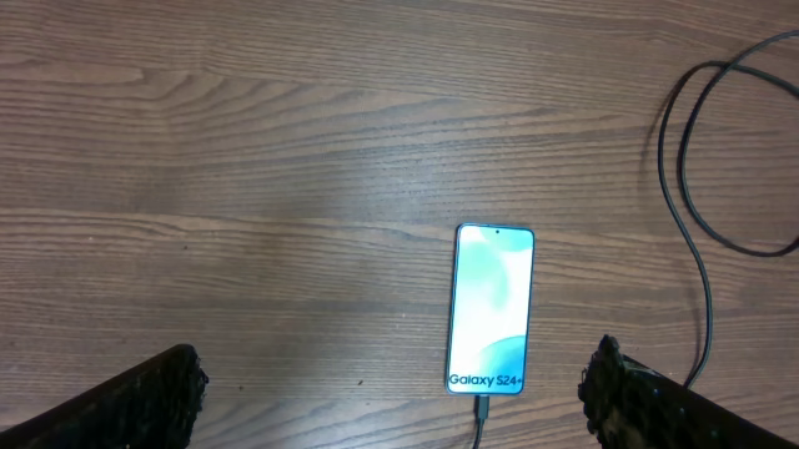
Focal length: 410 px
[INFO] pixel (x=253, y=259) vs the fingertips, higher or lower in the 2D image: Higher.
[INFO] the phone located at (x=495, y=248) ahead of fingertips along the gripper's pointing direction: 26 cm.
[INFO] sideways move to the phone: 9 cm to the right.
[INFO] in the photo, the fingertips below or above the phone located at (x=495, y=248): Below.
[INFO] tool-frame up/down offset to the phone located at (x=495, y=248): 11 cm down.
